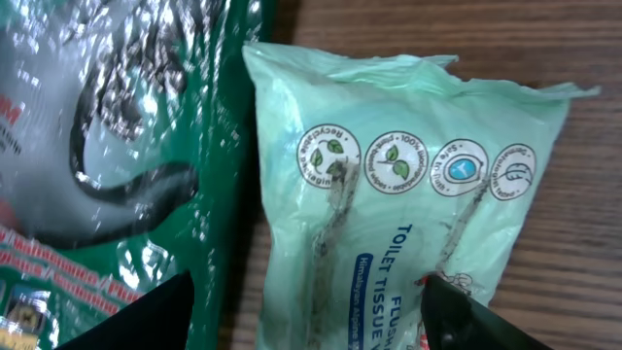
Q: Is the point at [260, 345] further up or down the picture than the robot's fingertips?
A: The point at [260, 345] is further down in the picture.
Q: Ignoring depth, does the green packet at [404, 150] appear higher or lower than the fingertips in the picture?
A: The green packet at [404, 150] is higher in the picture.
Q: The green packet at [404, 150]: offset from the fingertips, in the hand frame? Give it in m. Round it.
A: Travel 0.02 m to the right, 0.05 m up and 0.00 m back.
